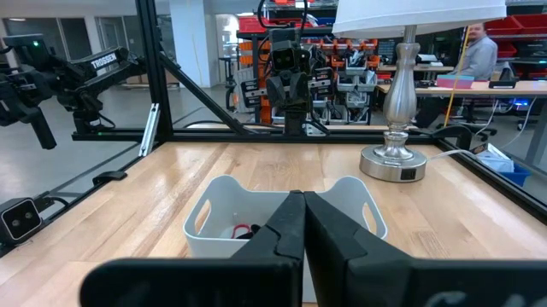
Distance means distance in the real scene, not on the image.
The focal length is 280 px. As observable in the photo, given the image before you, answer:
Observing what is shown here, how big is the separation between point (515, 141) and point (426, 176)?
8.847 ft

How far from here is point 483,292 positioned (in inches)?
1.39

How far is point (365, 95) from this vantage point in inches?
74.24

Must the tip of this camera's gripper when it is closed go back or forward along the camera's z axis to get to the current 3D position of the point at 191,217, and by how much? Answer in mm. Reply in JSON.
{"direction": "forward", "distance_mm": 166}

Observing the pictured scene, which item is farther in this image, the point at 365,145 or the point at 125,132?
the point at 125,132

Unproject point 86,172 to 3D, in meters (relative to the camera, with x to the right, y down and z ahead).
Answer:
(-1.380, 0.137, 2.021)

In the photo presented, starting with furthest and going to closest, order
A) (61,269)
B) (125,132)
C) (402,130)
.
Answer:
(125,132)
(402,130)
(61,269)

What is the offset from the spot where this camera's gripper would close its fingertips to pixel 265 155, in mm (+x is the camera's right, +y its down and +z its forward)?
(-31, -15, 505)

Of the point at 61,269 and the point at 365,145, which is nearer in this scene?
the point at 61,269

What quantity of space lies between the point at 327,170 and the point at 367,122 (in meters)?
1.503

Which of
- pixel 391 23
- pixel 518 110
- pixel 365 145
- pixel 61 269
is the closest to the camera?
pixel 61 269

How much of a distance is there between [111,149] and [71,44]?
2313 mm

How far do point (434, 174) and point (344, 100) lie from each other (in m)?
1.526

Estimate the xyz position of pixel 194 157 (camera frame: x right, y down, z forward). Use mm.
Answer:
(-176, 7, 610)

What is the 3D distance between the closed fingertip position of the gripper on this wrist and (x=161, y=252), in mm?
284

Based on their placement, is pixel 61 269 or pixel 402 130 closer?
pixel 61 269

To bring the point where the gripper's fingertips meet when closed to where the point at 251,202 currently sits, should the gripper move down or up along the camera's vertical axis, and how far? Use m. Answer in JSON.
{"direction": "down", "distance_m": 0.045}

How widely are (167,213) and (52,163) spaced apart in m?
2.629

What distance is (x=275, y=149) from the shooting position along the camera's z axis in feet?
2.119

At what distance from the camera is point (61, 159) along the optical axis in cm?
242.2

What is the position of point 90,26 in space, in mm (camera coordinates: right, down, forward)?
(-2584, -1783, 3845)

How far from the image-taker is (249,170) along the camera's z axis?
54.5 centimetres

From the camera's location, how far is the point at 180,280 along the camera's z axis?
0.035m

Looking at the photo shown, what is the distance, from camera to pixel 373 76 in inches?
71.30

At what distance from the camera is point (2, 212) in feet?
1.063

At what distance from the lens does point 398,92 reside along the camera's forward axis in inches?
18.55

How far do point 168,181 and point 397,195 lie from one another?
0.396 metres
